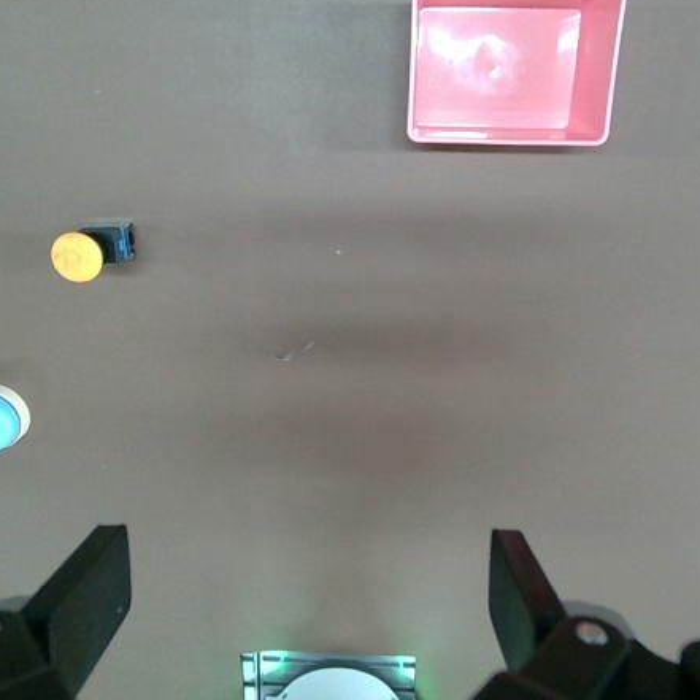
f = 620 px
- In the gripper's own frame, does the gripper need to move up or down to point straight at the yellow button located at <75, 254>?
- up
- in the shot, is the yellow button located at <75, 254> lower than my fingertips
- no
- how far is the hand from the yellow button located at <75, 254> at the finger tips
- 0.376 metres
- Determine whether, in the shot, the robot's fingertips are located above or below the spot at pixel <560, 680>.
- above
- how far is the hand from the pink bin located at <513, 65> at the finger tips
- 0.439 metres
